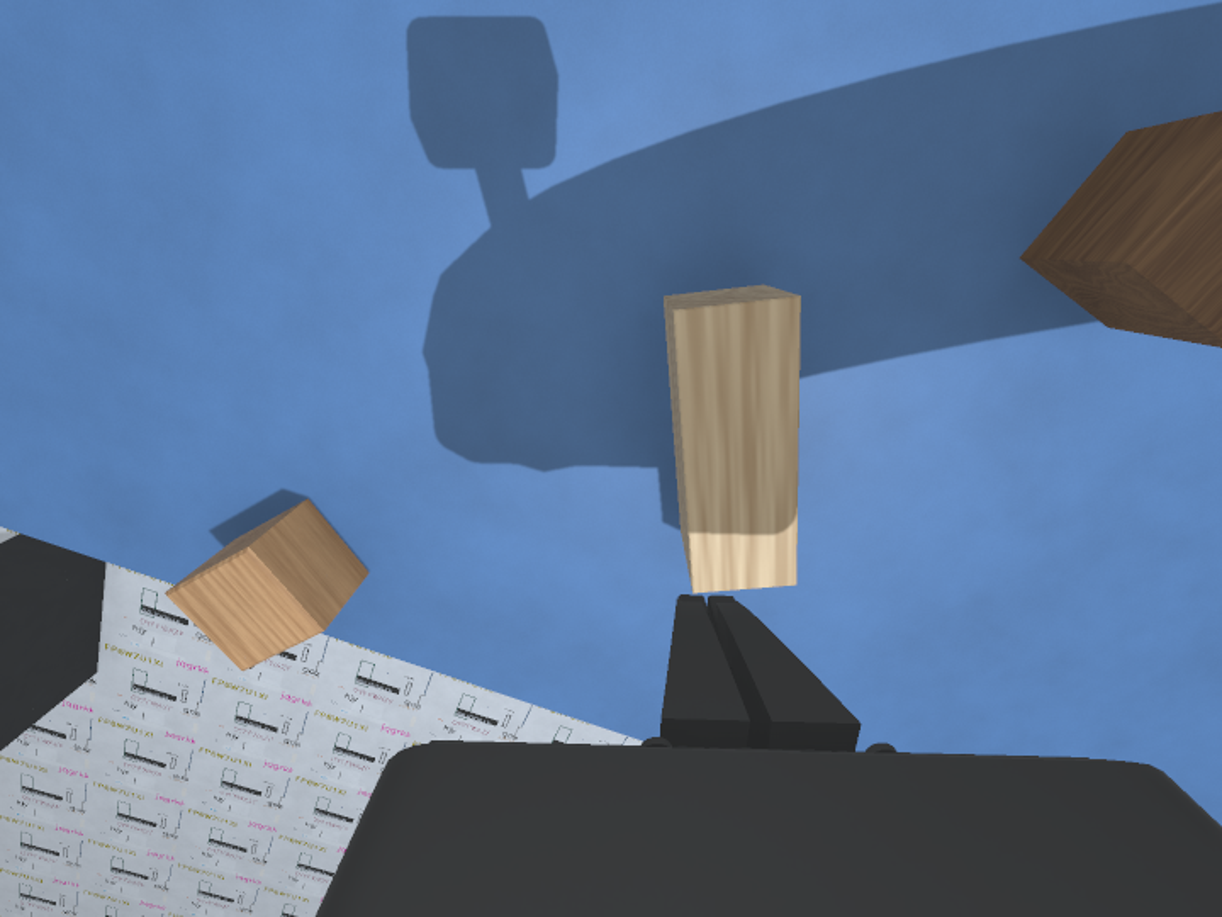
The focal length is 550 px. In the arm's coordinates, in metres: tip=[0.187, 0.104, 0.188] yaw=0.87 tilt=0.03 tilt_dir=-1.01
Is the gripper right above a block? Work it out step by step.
Block: pixel (735, 433)
Going straight down, the gripper lands at: (672, 462)
Error right in the picture: about 0.015 m
Error up in the picture: about 0.031 m
Picture right, in the arm's axes = (cos(yaw), sin(yaw)) = (cos(0.87), sin(0.87)) = (0.645, 0.764)
Picture up, in the arm's axes = (-sin(yaw), cos(yaw)) = (-0.764, 0.645)
Move = error right * picture right + error up * picture up = 0.015 * (0.645, 0.764) + 0.031 * (-0.764, 0.645) = (-0.014, 0.031) m
Target = tip + move = (0.187, 0.104) + (-0.014, 0.031) = (0.173, 0.135) m
Distance to move = sqrt((-0.014)^2 + 0.031^2) = 0.034 m
Lined up (within 0.02 m)? 0.034 >= 0.02, so no
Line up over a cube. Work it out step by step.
Cube: pixel (1146, 235)
Going straight down, the gripper lands at: (672, 462)
Error right in the picture: about 0.128 m
Error up in the picture: about 0.093 m
Picture right, in the arm's axes = (cos(yaw), sin(yaw)) = (cos(0.87), sin(0.87)) = (0.645, 0.764)
Picture up, in the arm's axes = (-sin(yaw), cos(yaw)) = (-0.764, 0.645)
Move = error right * picture right + error up * picture up = 0.128 * (0.645, 0.764) + 0.093 * (-0.764, 0.645) = (0.012, 0.158) m
Target = tip + move = (0.187, 0.104) + (0.012, 0.158) = (0.199, 0.262) m
Distance to move = sqrt(0.012^2 + 0.158^2) = 0.158 m
Already lined up (within 0.02 m)? 0.158 >= 0.02, so no
